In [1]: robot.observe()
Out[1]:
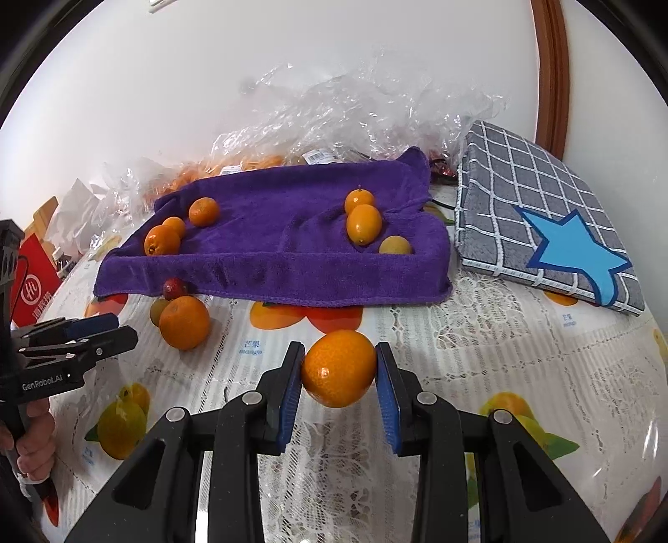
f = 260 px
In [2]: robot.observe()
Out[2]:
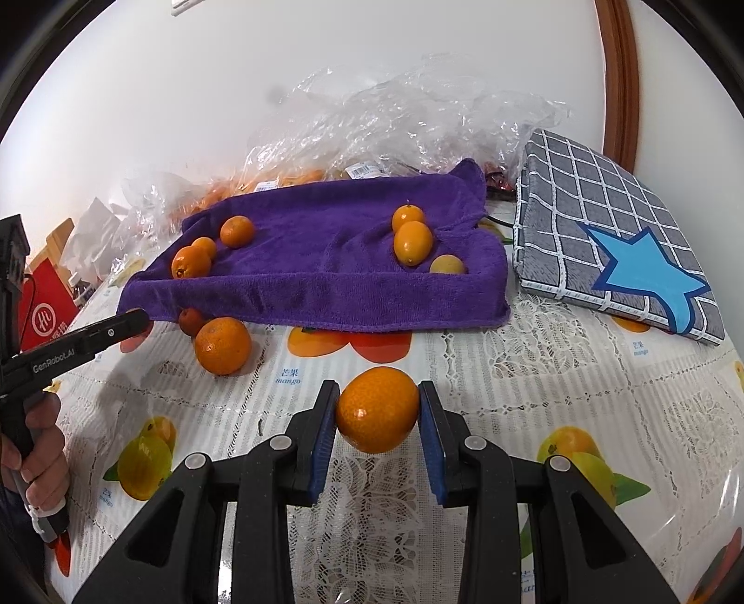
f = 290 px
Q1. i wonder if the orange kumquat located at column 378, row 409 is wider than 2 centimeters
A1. Yes.

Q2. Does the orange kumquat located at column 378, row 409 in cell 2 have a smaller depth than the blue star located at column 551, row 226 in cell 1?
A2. Yes.

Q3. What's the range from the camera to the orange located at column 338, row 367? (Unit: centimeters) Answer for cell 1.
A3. 9.9

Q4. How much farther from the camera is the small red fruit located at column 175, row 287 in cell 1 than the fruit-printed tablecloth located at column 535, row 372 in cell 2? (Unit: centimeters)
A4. 3.6

